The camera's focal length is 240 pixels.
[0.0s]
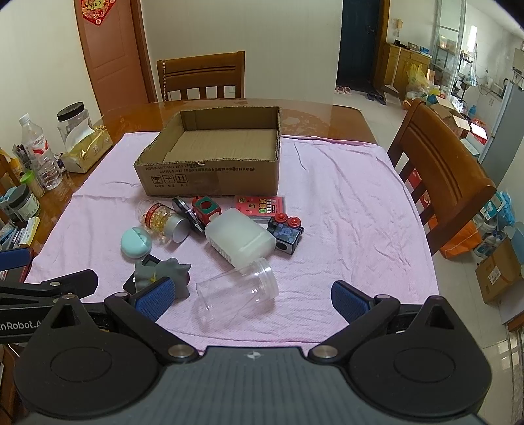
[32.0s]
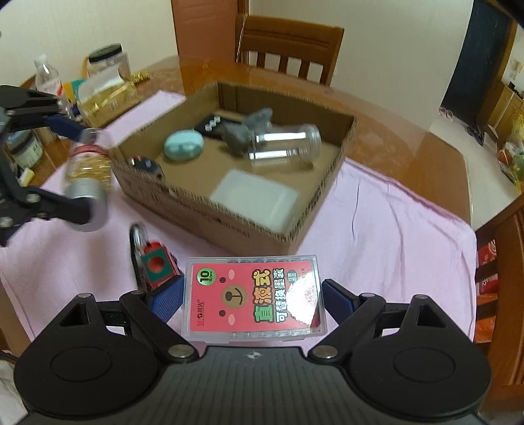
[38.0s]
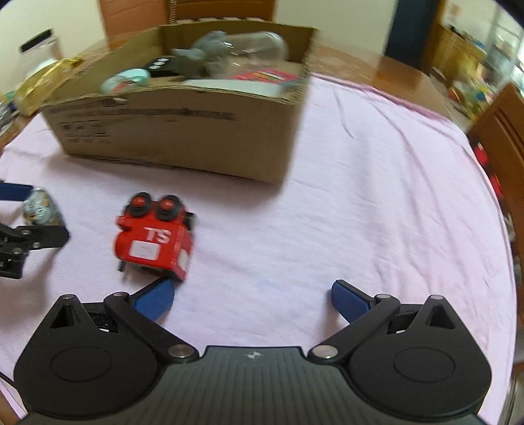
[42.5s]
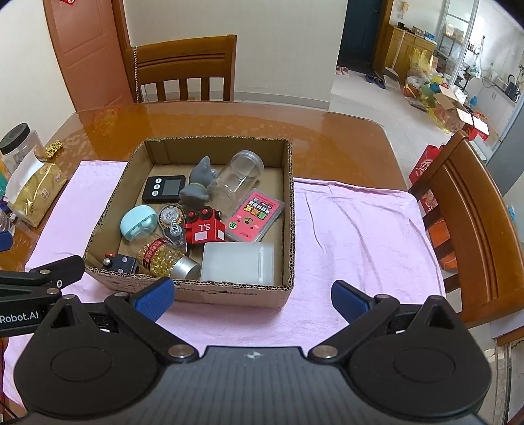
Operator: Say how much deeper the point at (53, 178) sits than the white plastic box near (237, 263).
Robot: Approximately 104 mm
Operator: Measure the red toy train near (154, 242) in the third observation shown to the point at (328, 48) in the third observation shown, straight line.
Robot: Approximately 491 mm
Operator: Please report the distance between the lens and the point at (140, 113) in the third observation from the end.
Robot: Approximately 450 mm
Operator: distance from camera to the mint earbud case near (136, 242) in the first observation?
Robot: Approximately 348 mm
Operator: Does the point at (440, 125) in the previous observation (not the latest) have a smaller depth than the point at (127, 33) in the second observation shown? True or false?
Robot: True
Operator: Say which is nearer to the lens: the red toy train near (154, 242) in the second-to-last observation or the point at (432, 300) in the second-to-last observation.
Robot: The point at (432, 300) in the second-to-last observation
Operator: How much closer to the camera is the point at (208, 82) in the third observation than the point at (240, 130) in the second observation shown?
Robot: 142 mm
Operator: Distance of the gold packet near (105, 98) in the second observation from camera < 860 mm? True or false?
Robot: True
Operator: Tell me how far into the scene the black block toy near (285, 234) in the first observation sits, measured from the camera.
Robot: Approximately 344 mm
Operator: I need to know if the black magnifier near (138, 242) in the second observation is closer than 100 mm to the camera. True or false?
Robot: False
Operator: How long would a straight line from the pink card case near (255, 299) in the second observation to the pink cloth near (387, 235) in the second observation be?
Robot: Approximately 232 mm
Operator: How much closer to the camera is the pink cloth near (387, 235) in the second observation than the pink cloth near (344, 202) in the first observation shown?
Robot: 130 mm
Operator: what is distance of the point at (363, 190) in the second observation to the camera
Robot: Approximately 328 mm
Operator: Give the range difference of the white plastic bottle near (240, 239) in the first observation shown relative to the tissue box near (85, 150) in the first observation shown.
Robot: Approximately -176 mm
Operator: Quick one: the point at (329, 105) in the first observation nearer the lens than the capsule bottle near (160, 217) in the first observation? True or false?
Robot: False
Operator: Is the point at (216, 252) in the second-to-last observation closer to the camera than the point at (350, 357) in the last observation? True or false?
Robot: False
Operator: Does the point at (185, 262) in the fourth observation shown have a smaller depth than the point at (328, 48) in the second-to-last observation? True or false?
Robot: True
